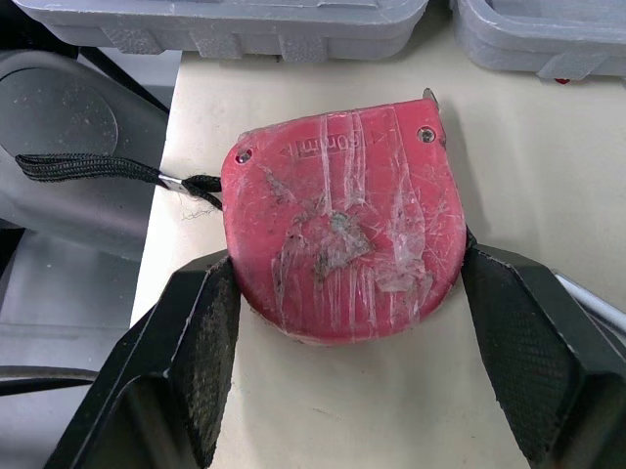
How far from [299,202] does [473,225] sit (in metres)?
0.05

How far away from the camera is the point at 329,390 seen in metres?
0.09

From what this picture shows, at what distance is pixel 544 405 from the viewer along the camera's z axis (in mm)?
63

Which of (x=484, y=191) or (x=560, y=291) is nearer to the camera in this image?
(x=560, y=291)

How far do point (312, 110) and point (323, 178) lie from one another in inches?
1.28

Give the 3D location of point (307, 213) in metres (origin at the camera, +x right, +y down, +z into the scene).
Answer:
(-0.001, -0.005, 0.089)

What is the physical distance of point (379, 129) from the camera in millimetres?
95

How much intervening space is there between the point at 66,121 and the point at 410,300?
0.20 meters

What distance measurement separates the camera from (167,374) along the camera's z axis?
0.185ft

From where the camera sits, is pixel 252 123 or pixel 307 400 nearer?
pixel 307 400

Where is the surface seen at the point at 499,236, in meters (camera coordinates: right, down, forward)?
(0.050, 0.001, 0.102)

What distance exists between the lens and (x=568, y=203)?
0.342 ft

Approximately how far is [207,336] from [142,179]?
58mm

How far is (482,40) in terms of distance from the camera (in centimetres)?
10.5

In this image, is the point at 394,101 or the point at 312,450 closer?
the point at 312,450

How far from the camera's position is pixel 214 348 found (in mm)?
76

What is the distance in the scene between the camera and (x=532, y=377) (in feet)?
0.22

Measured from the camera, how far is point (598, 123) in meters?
0.11

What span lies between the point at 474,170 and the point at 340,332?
61mm

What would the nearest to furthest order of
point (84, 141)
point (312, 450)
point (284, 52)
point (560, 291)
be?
point (560, 291) < point (312, 450) < point (284, 52) < point (84, 141)

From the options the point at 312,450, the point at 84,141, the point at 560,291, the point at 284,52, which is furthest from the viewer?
the point at 84,141

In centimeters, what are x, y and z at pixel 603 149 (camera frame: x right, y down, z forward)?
(8.3, -2.4, 10.8)
